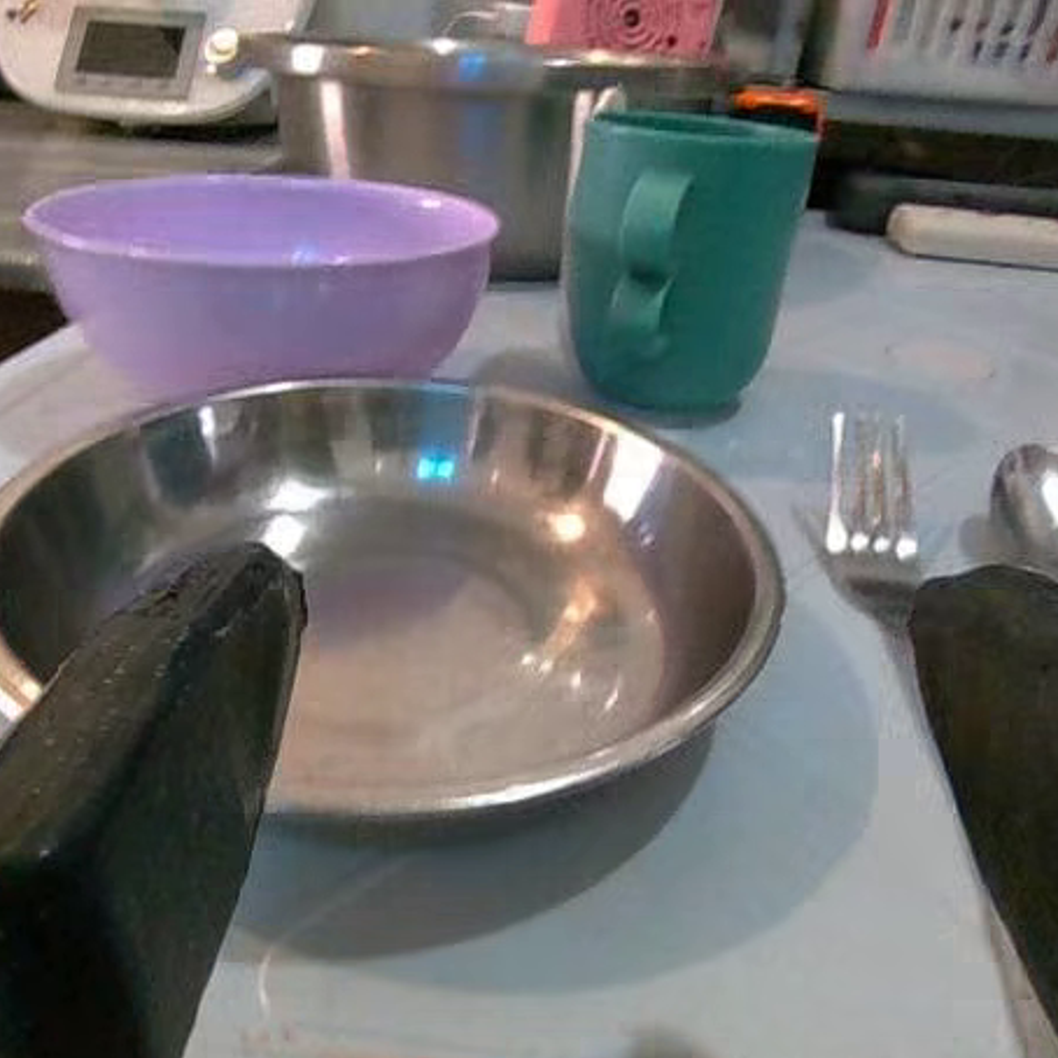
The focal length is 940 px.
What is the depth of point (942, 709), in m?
0.093
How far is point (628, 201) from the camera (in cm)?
29.0
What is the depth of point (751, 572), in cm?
19.2
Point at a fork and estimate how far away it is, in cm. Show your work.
Location: (870, 541)
Opposite edges: (828, 519), (914, 519)
Span in the image = 914 - 828 = 86 px
Actual span ≈ 2.4 cm
Depth = focal length × actual span / span in the image = 940 × 2.4 / 86 = 26.2 cm
